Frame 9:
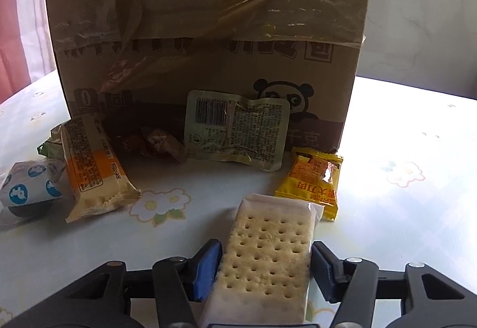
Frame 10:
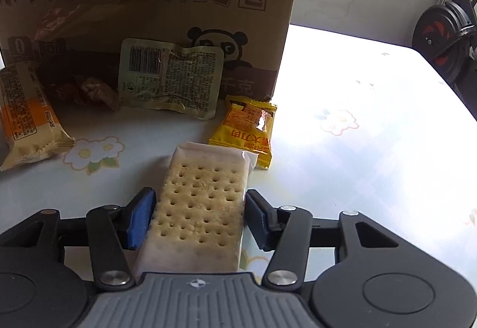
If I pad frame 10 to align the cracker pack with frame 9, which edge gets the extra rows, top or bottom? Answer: Top.
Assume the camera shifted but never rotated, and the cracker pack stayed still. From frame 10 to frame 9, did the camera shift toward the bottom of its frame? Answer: No.
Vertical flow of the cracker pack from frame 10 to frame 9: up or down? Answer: Down.
